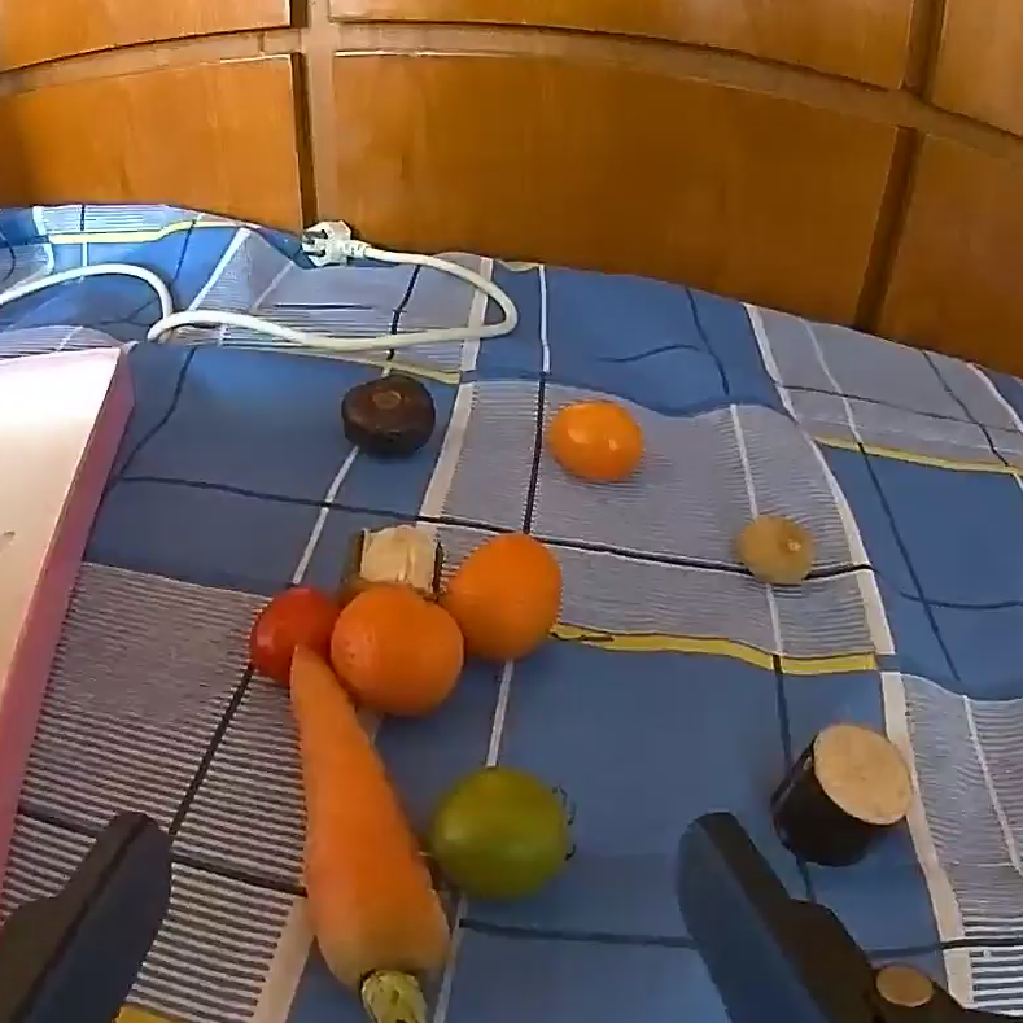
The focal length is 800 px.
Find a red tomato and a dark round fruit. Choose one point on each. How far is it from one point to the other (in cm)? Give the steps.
Red tomato: at (292, 633), depth ≈ 23.0 cm
Dark round fruit: at (389, 412), depth ≈ 32.4 cm
Difference across the image ≈ 9.0 cm
Depth difference = 32.4 - 23.0 = 9.4 cm
Distance = √(difference across the image² + depth difference²) = √(9.0² + 9.4²) = 13.0 cm
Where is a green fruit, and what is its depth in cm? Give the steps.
Position in the image: (499, 831)
Edge pixels: (453, 785), (548, 881)
Apparent span = √((548 - 453)² + (881 - 785)²) = 135 px
Physical span ≈ 3.3 cm
Depth = focal length × physical span / apparent span = 800 × 3.3 / 135 = 19.6 cm
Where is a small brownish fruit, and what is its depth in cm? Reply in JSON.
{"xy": [774, 549], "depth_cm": 26.8}
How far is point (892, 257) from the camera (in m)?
0.429
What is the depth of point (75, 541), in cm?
26.9
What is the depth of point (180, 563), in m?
0.280
